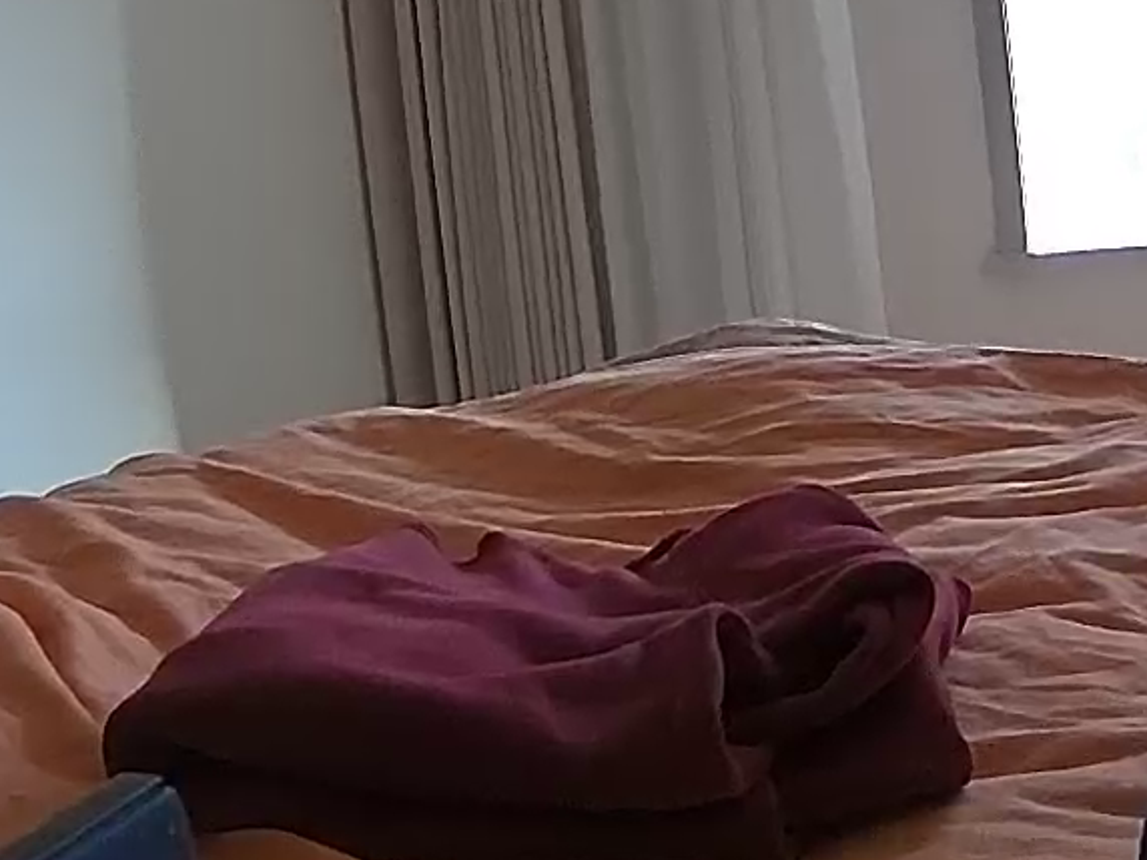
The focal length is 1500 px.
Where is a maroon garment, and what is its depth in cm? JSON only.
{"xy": [710, 702], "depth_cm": 37.7}
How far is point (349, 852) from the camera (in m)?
0.39
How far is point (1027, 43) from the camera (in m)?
2.92
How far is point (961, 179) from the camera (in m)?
2.94
